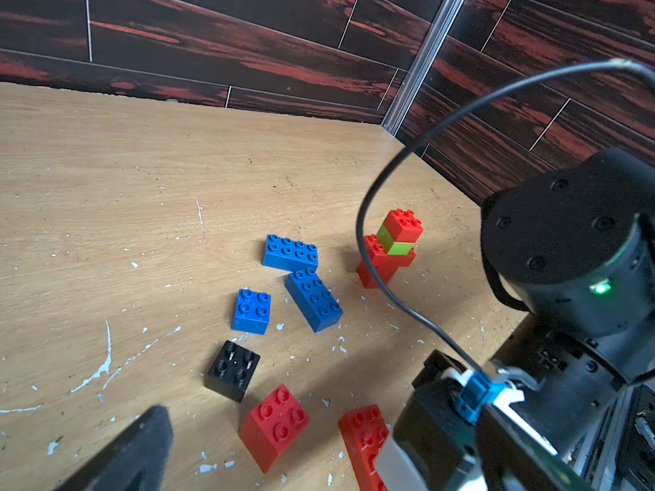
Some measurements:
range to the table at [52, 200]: 30.0 centimetres
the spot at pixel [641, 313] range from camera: 14.6 centimetres
